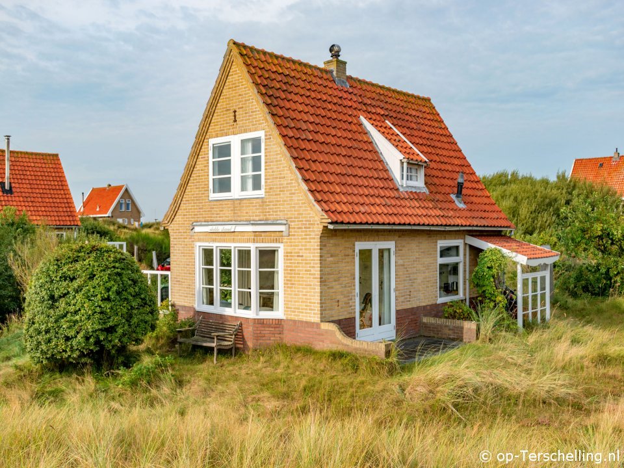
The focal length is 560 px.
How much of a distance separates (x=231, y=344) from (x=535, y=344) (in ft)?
24.2

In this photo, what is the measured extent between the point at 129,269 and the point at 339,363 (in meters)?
5.41

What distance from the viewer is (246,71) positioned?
46.8 ft

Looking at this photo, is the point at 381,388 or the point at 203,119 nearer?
the point at 381,388

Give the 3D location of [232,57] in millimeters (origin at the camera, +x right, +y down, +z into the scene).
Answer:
(-2123, -4705, 14922)

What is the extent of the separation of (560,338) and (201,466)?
11.3m

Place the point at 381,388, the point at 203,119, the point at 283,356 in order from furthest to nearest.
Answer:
the point at 203,119, the point at 283,356, the point at 381,388

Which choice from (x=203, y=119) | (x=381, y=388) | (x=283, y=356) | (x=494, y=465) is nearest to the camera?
(x=494, y=465)

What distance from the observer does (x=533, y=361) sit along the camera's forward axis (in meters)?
12.0

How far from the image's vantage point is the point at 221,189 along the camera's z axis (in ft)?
50.2

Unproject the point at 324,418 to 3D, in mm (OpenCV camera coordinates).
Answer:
(199, 2906, 8797)

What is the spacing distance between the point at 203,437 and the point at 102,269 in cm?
664

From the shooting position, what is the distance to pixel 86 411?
862cm

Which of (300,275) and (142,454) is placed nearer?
(142,454)

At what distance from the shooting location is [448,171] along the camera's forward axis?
1834cm

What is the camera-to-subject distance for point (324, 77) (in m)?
16.8

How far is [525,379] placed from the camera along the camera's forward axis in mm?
10734

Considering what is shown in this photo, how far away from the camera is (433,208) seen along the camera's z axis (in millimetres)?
16109

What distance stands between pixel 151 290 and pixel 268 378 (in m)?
3.99

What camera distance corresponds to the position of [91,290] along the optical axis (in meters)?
12.3

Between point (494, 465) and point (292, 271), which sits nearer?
point (494, 465)

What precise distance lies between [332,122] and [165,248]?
2404cm

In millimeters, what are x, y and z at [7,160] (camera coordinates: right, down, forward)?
(-15412, -3734, 28328)
